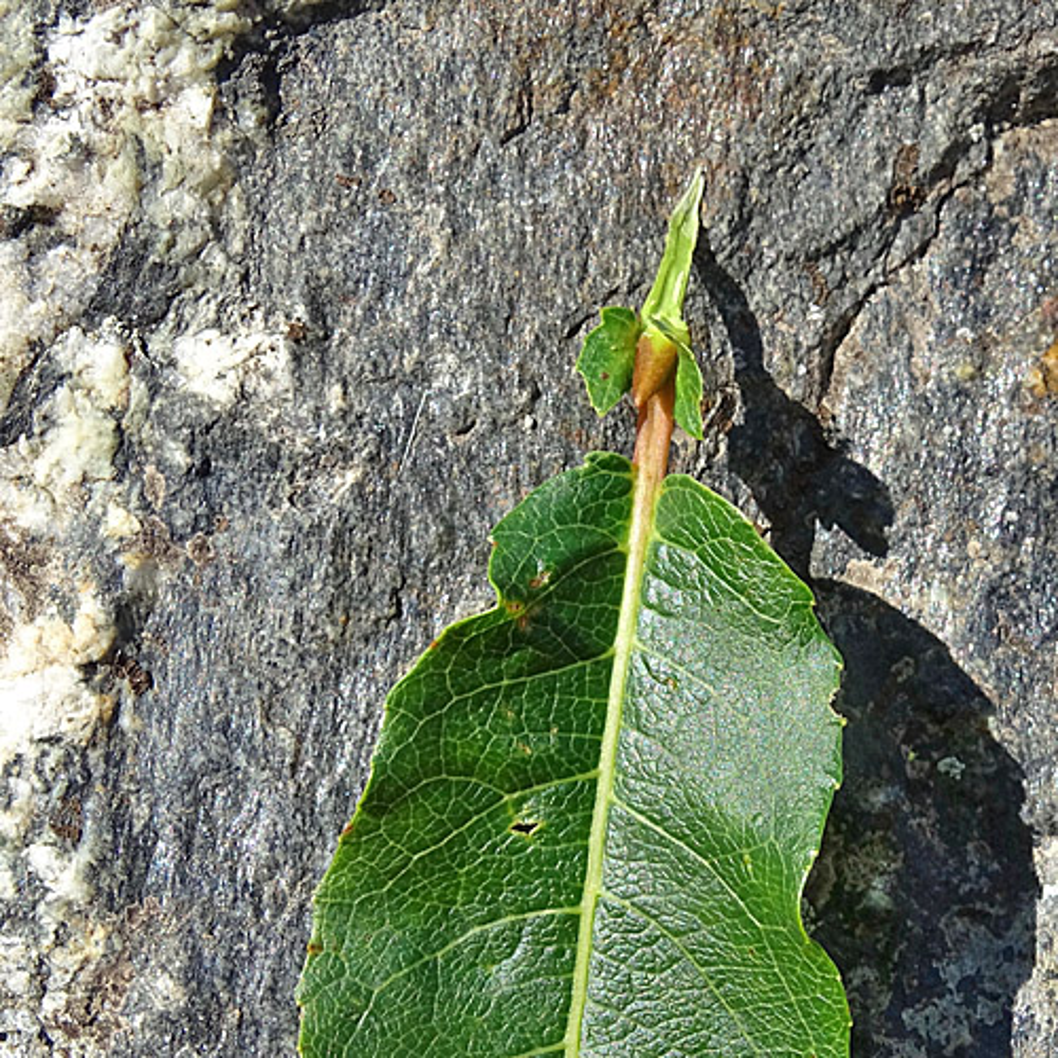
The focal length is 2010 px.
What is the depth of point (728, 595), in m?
0.16
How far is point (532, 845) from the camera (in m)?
0.15
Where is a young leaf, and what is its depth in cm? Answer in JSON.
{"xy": [610, 358], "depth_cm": 15.9}
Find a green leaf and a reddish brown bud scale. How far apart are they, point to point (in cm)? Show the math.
Green leaf: at (676, 265), depth ≈ 16.1 cm
Reddish brown bud scale: at (652, 367), depth ≈ 15.8 cm
Offset in the image plane ≈ 0.9 cm
Depth offset = 16.1 − 15.8 = 0.3 cm
Straight-line distance = √(offset in the image plane² + depth offset²) = √(0.9² + 0.3²) = 0.9 cm
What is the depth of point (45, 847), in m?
0.17
